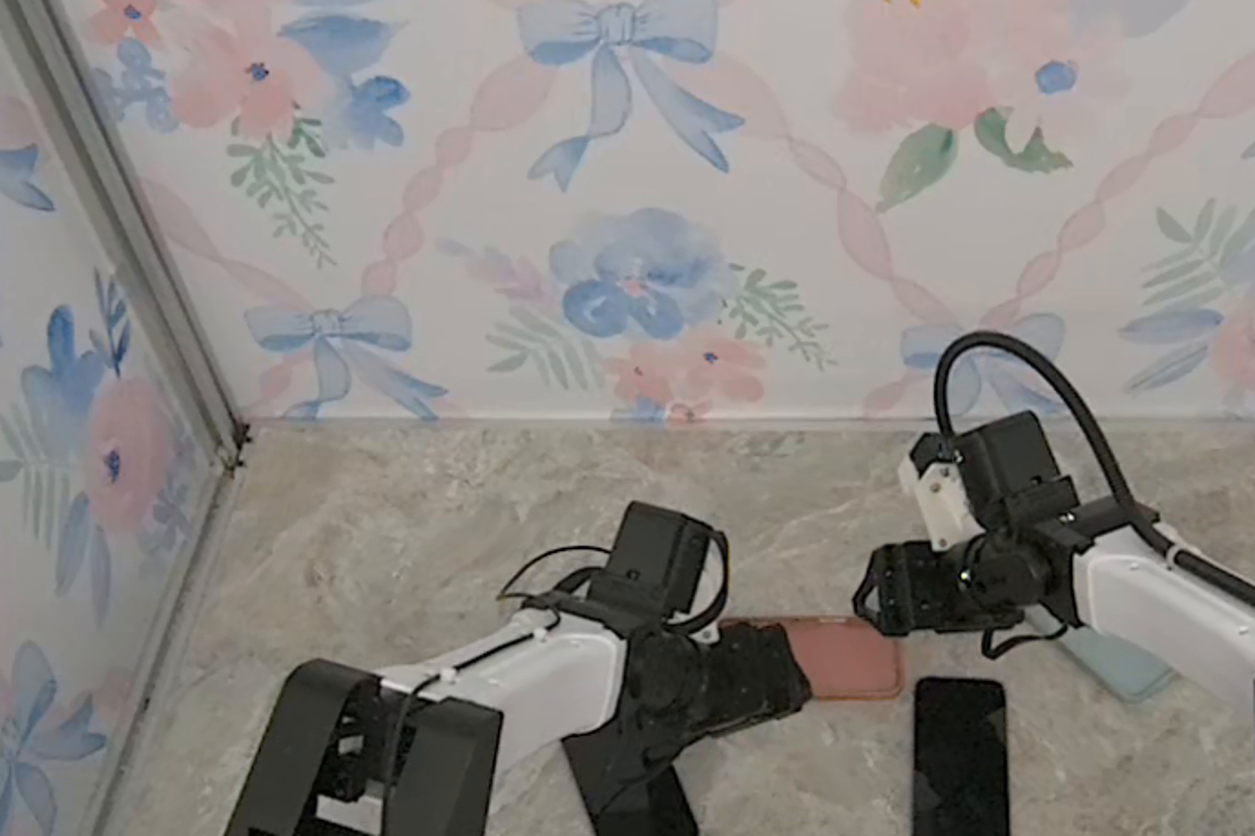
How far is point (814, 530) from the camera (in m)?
1.166
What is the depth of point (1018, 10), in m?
0.969
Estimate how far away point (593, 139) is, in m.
1.047
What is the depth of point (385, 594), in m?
1.115
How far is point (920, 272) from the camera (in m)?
1.148
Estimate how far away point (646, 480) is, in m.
1.199
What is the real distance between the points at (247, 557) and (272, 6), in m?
0.439
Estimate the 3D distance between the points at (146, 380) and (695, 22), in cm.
56.2
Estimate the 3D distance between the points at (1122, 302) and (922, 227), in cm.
19.6
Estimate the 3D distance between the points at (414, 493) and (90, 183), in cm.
34.0
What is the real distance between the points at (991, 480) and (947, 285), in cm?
31.1
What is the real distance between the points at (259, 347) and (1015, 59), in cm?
68.7
